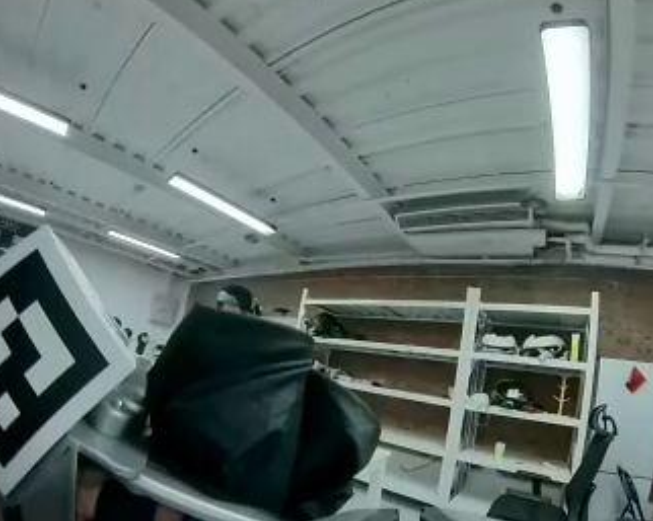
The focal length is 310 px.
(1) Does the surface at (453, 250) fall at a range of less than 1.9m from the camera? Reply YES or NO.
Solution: NO
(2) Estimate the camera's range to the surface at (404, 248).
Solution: 3.9m
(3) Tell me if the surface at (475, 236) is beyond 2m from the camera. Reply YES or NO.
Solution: YES
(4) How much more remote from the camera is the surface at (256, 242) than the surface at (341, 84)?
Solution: 2.1m
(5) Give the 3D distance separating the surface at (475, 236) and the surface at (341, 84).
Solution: 1.7m
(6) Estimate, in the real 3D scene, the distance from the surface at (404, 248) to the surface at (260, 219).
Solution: 1.7m
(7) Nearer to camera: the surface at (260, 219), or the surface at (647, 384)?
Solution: The surface at (647, 384)
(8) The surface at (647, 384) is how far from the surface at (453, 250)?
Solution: 2.2m
